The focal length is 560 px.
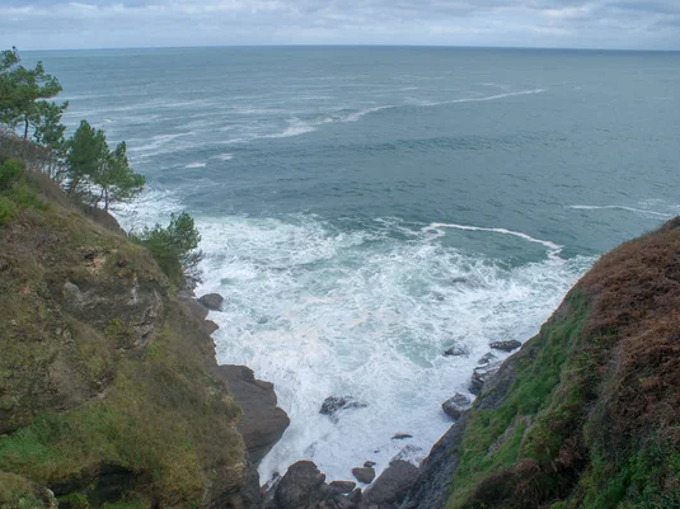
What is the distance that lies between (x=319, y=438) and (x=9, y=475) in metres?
17.9

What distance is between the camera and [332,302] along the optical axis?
43.0 meters

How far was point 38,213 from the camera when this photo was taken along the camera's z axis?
23.9 meters

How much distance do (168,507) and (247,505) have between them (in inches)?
221

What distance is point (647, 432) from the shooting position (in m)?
14.8

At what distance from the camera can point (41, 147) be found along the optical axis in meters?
35.6

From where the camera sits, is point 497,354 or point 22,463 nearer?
point 22,463

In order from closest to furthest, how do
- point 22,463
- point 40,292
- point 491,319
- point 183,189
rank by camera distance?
1. point 22,463
2. point 40,292
3. point 491,319
4. point 183,189

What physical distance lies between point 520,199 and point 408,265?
2417cm

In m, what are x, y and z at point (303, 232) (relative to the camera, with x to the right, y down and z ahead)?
(-3.69, -2.16, 56.25)

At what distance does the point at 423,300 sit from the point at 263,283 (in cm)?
1302

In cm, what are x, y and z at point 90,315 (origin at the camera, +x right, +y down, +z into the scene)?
(-1041, 255, 2334)

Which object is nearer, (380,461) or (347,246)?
(380,461)

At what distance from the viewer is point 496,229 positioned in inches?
2286

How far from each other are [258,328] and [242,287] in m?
6.54

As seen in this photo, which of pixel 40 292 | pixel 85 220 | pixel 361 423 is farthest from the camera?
pixel 361 423

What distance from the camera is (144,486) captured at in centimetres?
2032

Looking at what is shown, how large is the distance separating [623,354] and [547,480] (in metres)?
4.58

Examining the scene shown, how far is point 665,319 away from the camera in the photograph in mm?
17753

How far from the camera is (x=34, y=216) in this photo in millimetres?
23587

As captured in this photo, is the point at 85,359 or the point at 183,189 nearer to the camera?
the point at 85,359

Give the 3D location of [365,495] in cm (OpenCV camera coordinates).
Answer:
(119, 1133, 2650)

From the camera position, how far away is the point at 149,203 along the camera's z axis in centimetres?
6240
